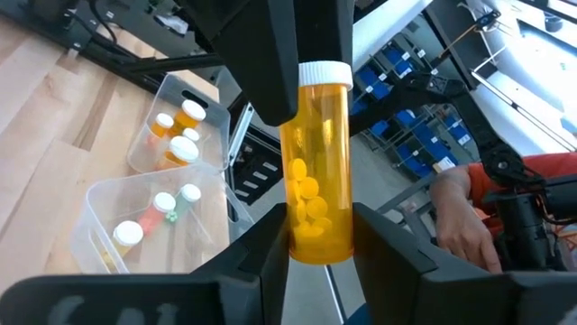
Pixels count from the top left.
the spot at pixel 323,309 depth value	186.9 cm
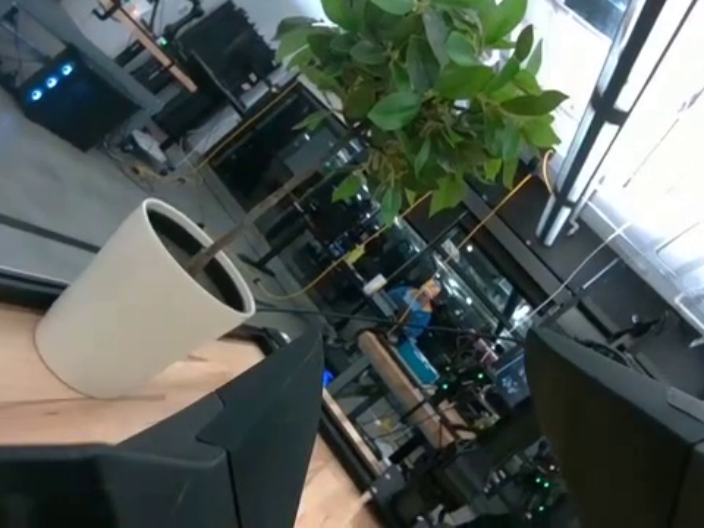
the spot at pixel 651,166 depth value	356.4 cm
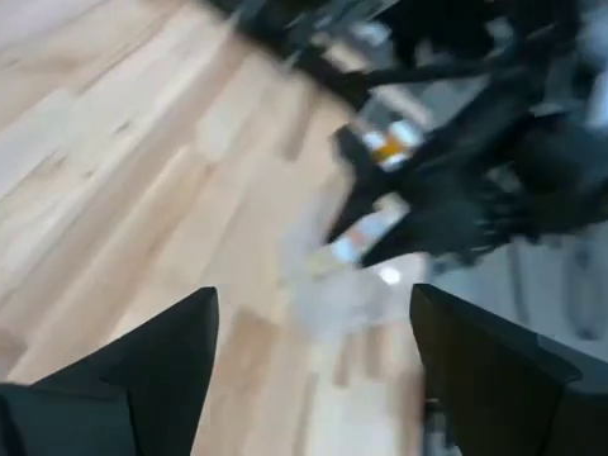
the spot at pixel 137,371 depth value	6.1 cm
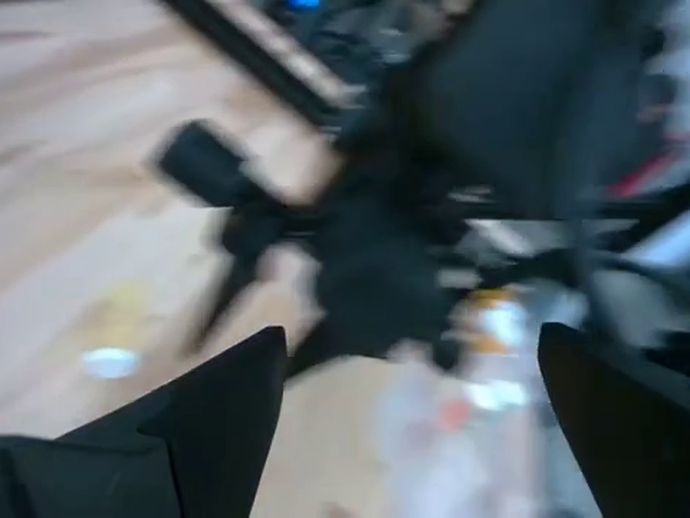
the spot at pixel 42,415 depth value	27.7 cm
